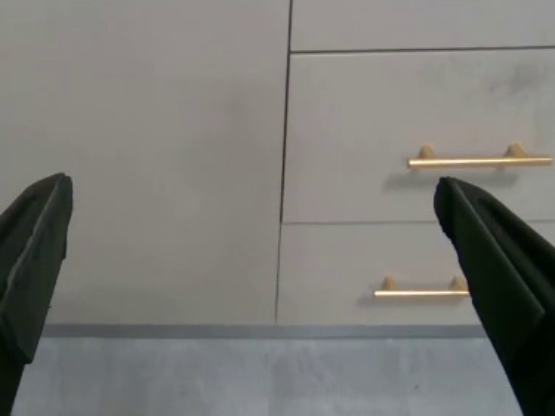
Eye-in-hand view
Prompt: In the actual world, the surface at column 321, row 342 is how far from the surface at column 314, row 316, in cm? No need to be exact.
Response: Straight line: 9 cm.

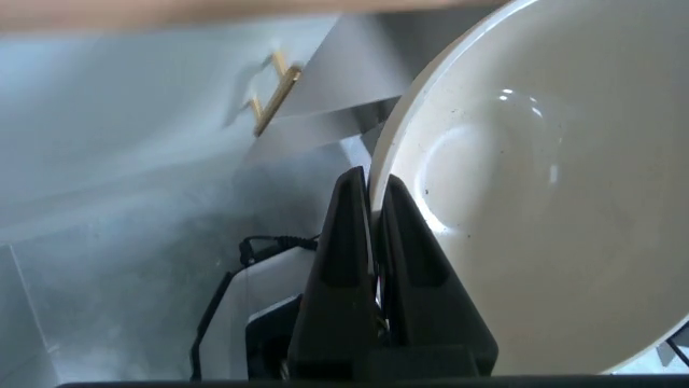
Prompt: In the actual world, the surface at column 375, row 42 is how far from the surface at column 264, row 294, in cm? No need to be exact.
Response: Straight line: 53 cm.

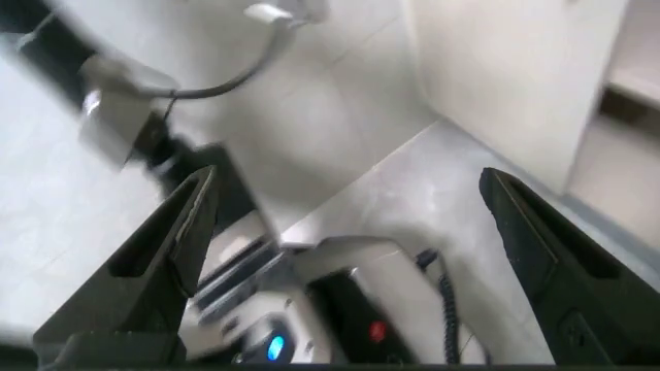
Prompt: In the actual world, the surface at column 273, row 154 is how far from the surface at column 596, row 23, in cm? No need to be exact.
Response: Straight line: 65 cm.

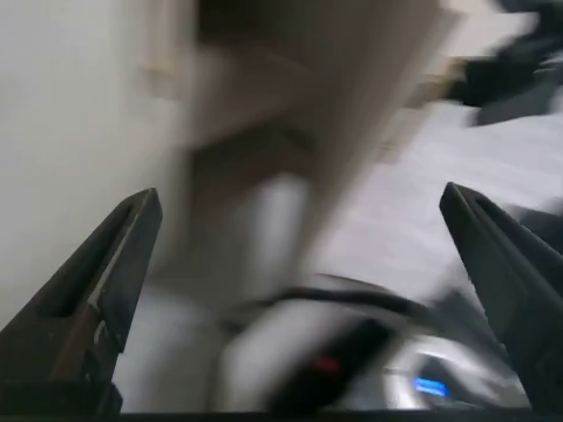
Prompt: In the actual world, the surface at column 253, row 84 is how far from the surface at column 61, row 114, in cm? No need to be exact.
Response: Straight line: 41 cm.

